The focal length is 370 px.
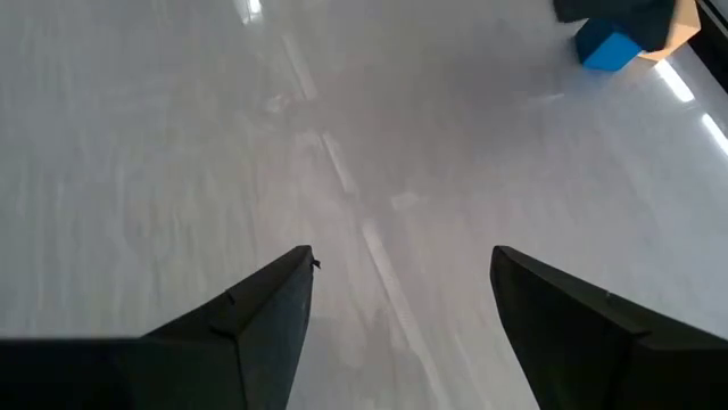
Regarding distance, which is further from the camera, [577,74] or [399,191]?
[577,74]

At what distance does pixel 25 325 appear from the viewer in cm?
15.5

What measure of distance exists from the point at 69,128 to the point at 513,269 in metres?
0.22

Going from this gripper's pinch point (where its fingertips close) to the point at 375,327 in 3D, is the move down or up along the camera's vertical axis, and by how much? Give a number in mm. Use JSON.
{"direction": "down", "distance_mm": 39}

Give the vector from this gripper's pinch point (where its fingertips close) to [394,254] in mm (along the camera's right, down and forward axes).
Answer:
(5, 6, 82)

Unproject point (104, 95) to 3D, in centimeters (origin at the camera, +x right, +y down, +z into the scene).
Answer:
(-13.9, -5.9, 19.6)

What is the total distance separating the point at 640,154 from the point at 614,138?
0.02 meters

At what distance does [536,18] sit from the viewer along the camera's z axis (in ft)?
0.89

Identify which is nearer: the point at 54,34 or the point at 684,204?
the point at 54,34

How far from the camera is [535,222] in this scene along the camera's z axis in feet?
0.69

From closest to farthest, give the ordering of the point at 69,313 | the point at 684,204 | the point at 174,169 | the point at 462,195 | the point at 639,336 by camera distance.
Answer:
1. the point at 639,336
2. the point at 69,313
3. the point at 174,169
4. the point at 462,195
5. the point at 684,204

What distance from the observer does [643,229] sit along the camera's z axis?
0.22 m

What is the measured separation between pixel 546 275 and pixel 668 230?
0.20 meters

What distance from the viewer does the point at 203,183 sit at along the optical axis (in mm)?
188

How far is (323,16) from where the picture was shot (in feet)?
0.78

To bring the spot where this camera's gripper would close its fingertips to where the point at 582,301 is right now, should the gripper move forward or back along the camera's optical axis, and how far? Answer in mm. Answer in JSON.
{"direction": "back", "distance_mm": 37}

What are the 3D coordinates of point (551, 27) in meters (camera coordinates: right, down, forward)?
(0.137, -0.131, 0.269)

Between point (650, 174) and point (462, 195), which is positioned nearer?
point (462, 195)

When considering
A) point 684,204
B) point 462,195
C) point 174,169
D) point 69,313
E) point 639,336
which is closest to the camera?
point 639,336

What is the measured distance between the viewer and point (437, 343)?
0.589 feet

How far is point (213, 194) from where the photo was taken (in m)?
0.19

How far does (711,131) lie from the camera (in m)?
0.26

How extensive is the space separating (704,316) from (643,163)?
3.77 inches

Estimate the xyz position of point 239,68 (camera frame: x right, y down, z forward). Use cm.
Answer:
(-7.2, -8.0, 21.5)

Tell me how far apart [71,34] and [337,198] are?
176mm

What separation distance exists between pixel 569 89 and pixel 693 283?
14.0 cm

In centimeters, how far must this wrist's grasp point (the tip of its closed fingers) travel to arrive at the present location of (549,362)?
4.5
